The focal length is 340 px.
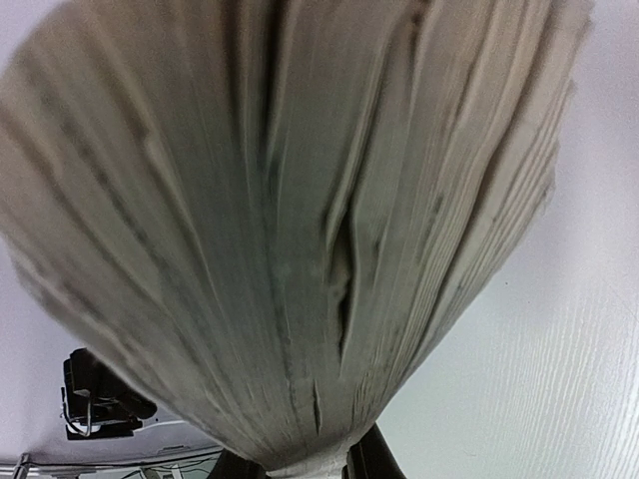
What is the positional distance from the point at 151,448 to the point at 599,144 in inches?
44.84

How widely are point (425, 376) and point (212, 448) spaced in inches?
34.84

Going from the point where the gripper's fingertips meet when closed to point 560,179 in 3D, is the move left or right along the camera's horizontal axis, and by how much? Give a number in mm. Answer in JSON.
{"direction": "right", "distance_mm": 158}

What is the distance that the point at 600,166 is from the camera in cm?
15.3

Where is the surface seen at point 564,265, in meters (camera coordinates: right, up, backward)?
(0.163, -0.017, -0.181)

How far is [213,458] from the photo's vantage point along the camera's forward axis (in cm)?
89.8

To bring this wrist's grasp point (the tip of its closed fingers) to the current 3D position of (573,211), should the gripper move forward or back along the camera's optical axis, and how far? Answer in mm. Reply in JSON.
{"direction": "forward", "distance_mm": 79}

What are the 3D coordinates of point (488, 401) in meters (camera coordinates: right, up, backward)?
(0.145, -0.132, -0.236)

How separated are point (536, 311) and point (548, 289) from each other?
0.019 meters

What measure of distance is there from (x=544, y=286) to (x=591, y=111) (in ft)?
0.392

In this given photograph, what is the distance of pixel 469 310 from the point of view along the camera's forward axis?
25.8cm

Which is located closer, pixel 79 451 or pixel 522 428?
pixel 522 428

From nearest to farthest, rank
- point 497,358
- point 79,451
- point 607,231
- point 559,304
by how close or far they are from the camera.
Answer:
point 607,231 → point 559,304 → point 497,358 → point 79,451

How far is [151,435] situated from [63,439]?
27.1 cm

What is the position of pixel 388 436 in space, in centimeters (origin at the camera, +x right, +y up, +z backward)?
(9.2, -23.5, -36.0)

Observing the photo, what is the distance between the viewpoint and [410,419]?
32.4 cm

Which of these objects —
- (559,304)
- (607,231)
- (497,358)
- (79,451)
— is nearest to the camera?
(607,231)

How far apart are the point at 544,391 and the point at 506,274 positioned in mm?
92

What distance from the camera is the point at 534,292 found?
7.99 inches

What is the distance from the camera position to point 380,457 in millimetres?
63

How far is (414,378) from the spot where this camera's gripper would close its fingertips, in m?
0.263

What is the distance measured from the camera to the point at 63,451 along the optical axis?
2.211 ft

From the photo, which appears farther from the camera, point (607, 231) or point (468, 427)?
point (468, 427)

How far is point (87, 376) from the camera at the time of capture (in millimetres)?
235

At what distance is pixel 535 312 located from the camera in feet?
0.662

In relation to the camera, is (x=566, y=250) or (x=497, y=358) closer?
(x=566, y=250)

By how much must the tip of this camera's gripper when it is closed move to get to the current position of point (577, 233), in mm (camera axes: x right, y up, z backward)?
(164, 56, -78)
